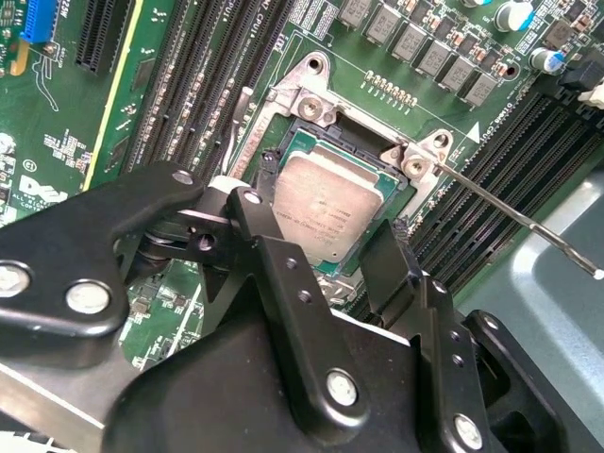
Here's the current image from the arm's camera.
**Question:** Okay, the cpu @ (330, 204) versus pixel (312, 29): which one's closer to the camera?
**Answer:** Pixel (312, 29)

**Question:** Say the depth of the thin metal locking lever @ (510, 209). [centimetres]
**Answer:** About 10.6 centimetres

**Question:** Of pixel (597, 183) and pixel (397, 344), which sits deeper in the scene?
**Answer:** Pixel (597, 183)

**Question:** Need depth of pixel (494, 241) from the camera. [centimetres]
**Answer:** About 16.6 centimetres

**Question:** Give the 3D distance separating the thin metal locking lever @ (510, 209) and the cpu @ (330, 204). [centimetres]
**Answer:** About 6.4 centimetres

**Question:** I'd like the distance from the camera to pixel (41, 185). [centimetres]
**Answer:** About 15.3 centimetres

